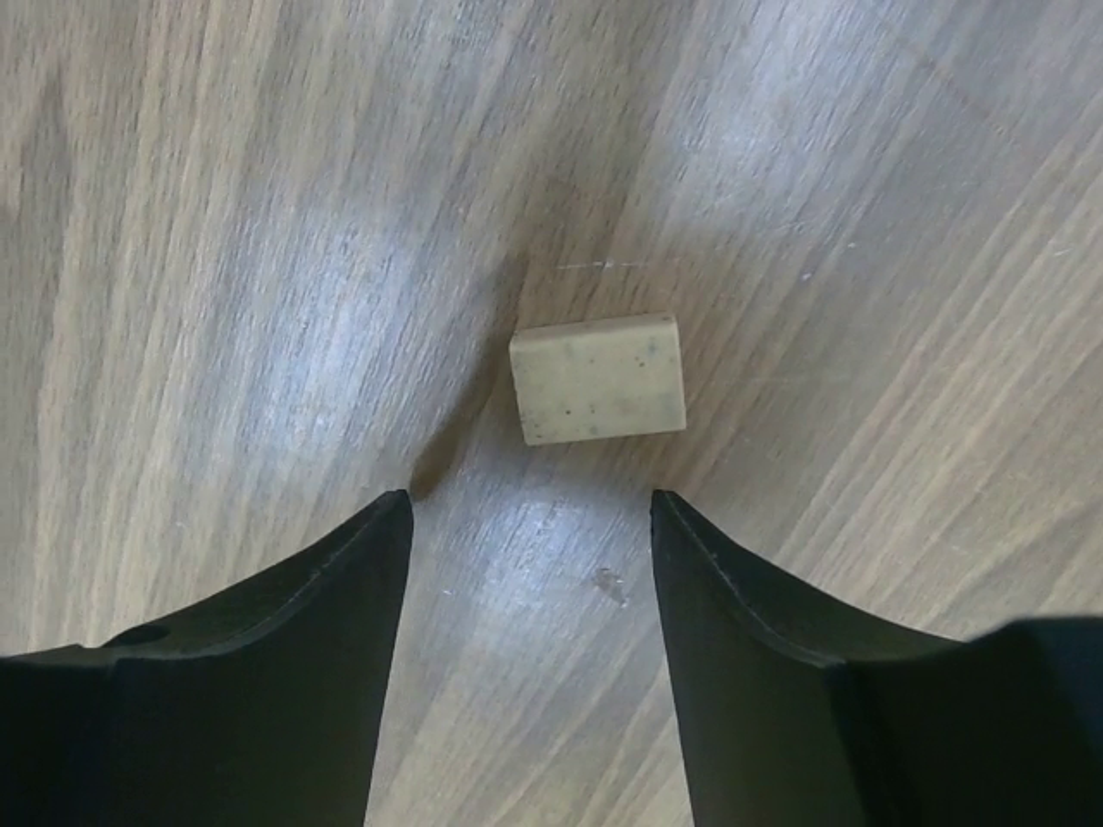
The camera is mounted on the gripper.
* **the small white block_width (millimetres):** 23
* **the small white block len (millimetres):** 33
* **the small white block distance from viewpoint (millimetres):** 134
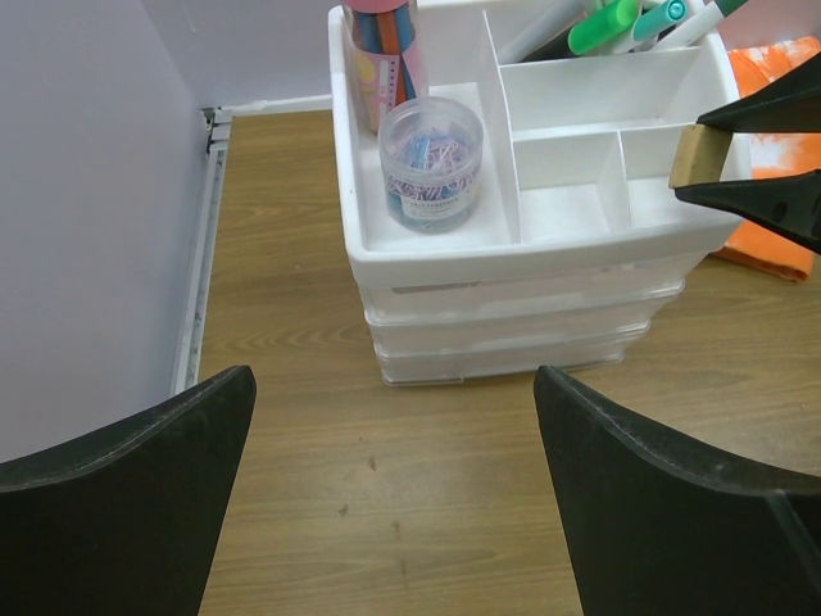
* **the tan eraser_width (millimetres):** 24
* **the tan eraser distance from viewpoint (millimetres):** 247
